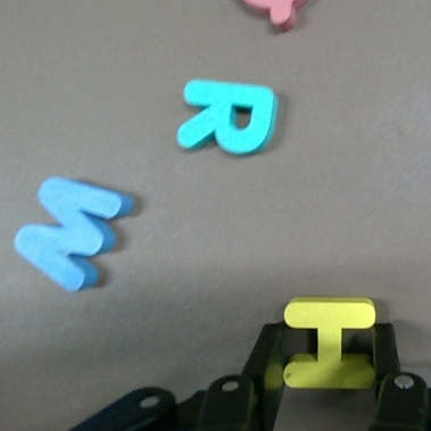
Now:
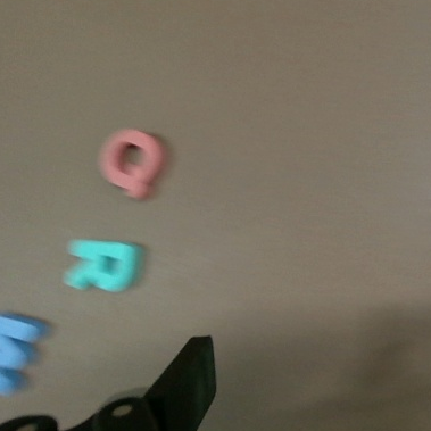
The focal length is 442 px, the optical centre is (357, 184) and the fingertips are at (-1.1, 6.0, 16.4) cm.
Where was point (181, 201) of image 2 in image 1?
[336, 39]
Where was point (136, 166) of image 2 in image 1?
out of view
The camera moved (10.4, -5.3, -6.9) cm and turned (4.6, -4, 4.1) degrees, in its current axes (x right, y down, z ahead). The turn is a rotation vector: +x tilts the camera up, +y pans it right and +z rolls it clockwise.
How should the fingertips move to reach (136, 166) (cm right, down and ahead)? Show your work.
Match in image 1: out of view, so can't triangulate
Estimated depth ≈ 24.8 cm
Right of the camera = (x - centre x) · depth / focal length = (136 - 357) · 24.8 / 442 = -12.4 cm
Down from the camera = (y - centre y) · depth / focal length = (166 - 184) · 24.8 / 442 = -1.0 cm
Offset = (right, down, depth) - fingertips = (-12.4, -1.0, 24.8) - (-1.1, 6.0, 16.4) = (-11.3, -7.0, 8.4) cm
Between the fingers? no
